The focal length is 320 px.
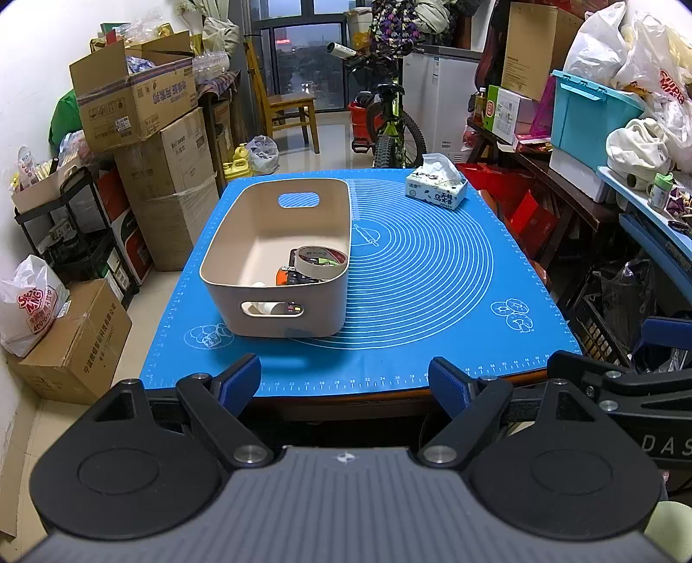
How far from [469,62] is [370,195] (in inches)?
49.02

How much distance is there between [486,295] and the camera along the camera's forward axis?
521 mm

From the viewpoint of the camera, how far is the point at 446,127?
1603 millimetres

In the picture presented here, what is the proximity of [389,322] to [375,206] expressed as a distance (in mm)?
359

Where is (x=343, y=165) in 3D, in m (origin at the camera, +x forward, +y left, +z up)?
(2.146, 0.037, 0.821)

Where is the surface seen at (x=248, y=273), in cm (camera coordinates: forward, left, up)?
(57.3, 18.3, 1.7)

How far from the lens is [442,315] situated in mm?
492

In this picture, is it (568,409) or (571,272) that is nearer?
(568,409)

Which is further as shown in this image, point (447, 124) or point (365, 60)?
point (447, 124)

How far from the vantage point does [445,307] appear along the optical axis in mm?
504

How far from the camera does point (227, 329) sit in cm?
47.9

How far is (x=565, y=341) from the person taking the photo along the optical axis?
17.16 inches

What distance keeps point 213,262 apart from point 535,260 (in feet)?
3.69

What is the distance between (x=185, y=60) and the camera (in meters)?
0.96

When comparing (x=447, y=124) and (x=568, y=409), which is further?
(x=447, y=124)

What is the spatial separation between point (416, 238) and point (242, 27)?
2.26m

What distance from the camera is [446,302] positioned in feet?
1.68

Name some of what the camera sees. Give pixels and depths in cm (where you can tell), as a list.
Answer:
- blue mat (432, 268): 57.5 cm
- wooden chair (285, 108): 201.9 cm
- beige bin (277, 260)
- tissue pack (437, 188): 71.8 cm
- bicycle (394, 130)
